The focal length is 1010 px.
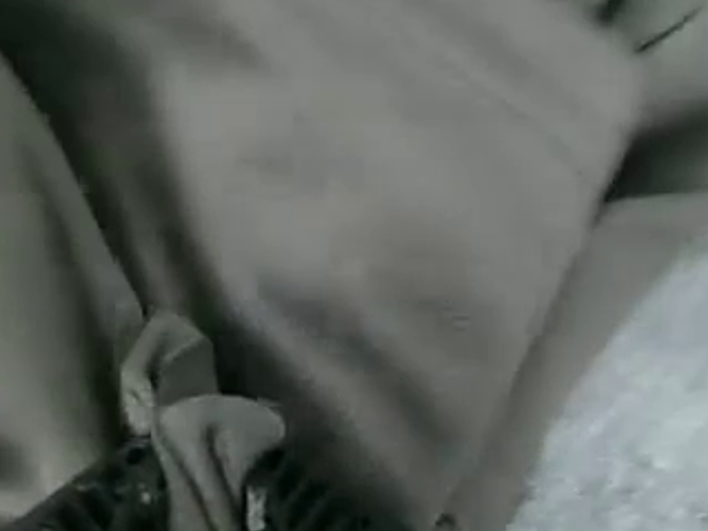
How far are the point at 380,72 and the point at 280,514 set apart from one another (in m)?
0.071

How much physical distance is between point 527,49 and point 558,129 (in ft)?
0.042

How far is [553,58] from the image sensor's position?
15.4 centimetres

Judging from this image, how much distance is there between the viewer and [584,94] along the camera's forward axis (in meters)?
0.155

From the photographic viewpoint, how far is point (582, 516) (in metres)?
0.198

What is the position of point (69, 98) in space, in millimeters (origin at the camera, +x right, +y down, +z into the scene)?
(-44, -26, 157)

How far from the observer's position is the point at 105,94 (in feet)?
0.511

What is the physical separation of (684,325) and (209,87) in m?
0.095

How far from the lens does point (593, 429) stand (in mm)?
192

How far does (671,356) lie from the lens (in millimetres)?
188

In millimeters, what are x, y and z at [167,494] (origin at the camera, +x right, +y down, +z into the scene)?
(-23, 28, 120)

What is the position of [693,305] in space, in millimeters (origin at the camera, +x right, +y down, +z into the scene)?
(60, 7, 185)

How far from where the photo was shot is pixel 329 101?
0.506 ft

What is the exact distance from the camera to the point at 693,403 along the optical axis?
7.54 inches

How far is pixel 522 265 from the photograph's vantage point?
15.8cm
